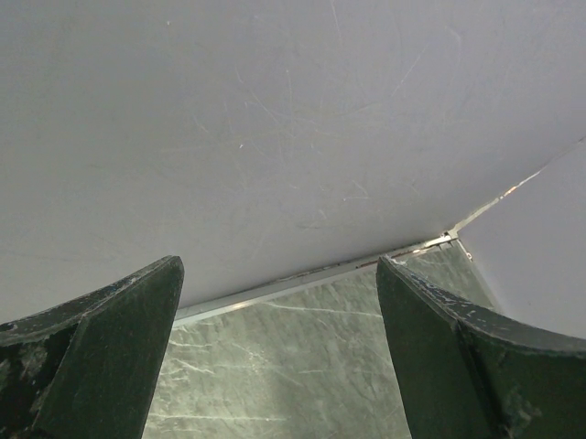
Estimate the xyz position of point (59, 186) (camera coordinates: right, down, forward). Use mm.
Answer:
(-116, -18, 177)

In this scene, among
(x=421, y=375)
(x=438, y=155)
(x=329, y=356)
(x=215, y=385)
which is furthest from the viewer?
(x=329, y=356)

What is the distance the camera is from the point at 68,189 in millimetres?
182

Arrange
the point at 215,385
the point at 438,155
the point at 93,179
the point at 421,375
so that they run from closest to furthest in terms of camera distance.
the point at 421,375 < the point at 93,179 < the point at 438,155 < the point at 215,385

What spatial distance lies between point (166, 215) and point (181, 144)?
6.9 cm

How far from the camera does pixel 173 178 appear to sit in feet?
0.676

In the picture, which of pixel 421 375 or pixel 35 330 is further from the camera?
pixel 421 375

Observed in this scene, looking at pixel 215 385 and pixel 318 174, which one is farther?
pixel 215 385

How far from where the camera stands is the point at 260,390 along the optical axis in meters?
0.391

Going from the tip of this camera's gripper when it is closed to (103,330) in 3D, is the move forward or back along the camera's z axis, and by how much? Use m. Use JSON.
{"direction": "back", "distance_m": 0.066}

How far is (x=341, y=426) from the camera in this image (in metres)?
0.400

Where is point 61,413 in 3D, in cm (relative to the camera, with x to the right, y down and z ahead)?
(-4.5, 3.8, 6.9)

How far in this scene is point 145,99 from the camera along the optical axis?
152mm

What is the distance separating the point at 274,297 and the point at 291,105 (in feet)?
1.013

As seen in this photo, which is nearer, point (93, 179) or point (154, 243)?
point (93, 179)

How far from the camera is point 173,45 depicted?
136 mm

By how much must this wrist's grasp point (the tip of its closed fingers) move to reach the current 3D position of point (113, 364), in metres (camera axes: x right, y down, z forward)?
(-0.046, 0.017, -0.061)

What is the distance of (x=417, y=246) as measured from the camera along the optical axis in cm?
60.3

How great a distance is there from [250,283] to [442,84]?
31.2 centimetres

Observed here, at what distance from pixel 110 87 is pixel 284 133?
0.312 feet

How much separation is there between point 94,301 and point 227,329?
338 mm

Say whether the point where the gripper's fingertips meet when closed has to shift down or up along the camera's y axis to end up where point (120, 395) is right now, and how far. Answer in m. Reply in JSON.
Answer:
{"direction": "down", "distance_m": 0.027}

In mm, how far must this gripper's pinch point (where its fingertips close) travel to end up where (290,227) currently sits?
183

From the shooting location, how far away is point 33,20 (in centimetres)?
11.2

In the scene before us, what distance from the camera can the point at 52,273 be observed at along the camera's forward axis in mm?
248

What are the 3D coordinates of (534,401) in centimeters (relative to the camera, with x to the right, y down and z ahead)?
(4.1, 3.1, 6.0)

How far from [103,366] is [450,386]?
83mm
